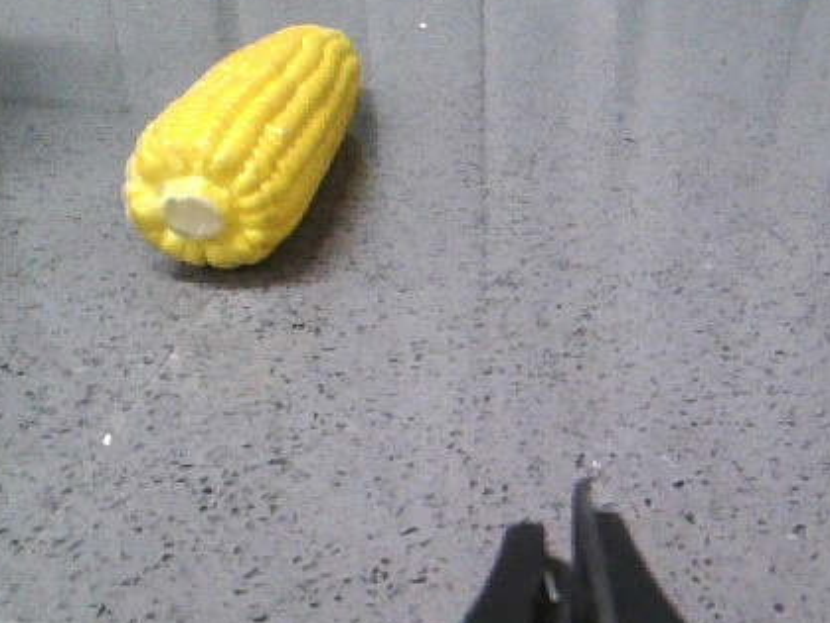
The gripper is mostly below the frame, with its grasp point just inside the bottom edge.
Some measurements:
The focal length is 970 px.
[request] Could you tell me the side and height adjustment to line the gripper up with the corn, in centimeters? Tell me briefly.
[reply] Shift 9.7 centimeters left and 1.5 centimeters up.
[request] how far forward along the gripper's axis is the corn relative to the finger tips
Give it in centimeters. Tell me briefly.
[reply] Looks like 17.6 centimeters.
